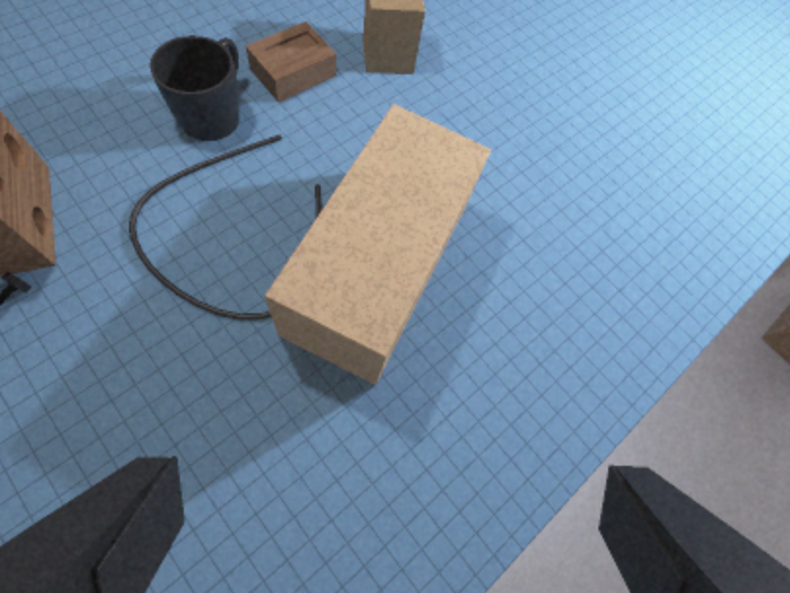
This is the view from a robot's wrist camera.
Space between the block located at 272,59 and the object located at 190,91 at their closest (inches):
0.6 inches
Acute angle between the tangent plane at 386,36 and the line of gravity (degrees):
0 degrees
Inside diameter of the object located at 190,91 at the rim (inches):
3.0 inches
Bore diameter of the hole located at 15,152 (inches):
1.3 inches
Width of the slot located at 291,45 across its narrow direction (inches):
1.0 inches
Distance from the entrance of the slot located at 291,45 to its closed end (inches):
0.2 inches
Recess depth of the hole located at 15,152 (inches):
0.4 inches
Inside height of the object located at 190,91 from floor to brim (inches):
3.1 inches
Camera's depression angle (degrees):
67 degrees
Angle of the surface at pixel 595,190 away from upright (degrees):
90 degrees
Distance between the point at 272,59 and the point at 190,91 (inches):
4.0 inches
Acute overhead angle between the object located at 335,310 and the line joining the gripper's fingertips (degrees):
66 degrees
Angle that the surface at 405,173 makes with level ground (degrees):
0 degrees
